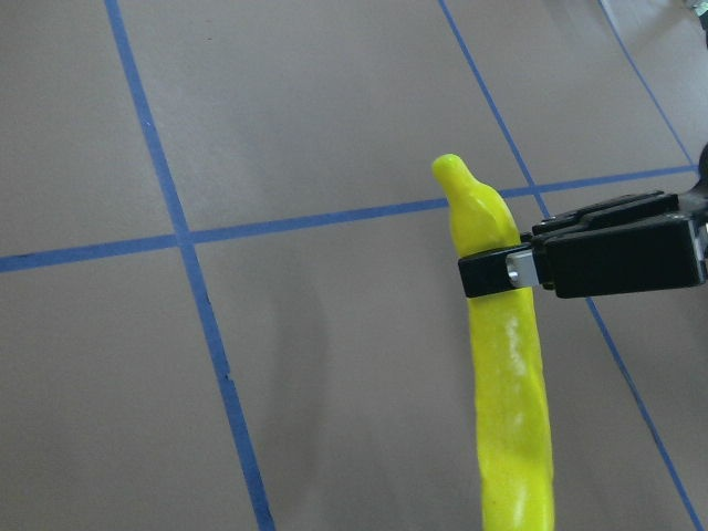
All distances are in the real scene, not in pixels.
Going straight from the point at (690, 169) to the point at (190, 268) covers 0.770m.
Going straight from the point at (386, 395) to the point at (594, 375) covers 0.239m.
Going straight from the point at (660, 383) to the point at (517, 62) covers 0.424m.
The point at (660, 383) sits 0.543m from the camera.
